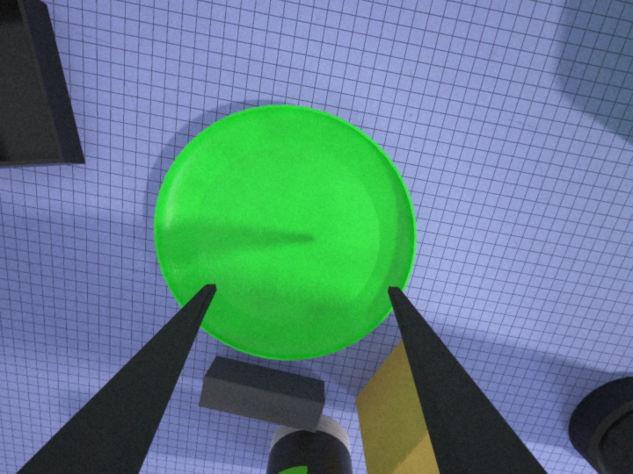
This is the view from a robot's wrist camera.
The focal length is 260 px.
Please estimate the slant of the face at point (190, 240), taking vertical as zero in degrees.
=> 69
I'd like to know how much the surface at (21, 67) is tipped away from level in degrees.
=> 0
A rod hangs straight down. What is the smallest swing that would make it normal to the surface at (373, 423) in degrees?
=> 90
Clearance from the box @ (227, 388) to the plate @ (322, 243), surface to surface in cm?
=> 2.1
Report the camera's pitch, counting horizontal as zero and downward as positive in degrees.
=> 77
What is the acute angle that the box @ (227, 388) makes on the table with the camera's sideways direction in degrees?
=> 15
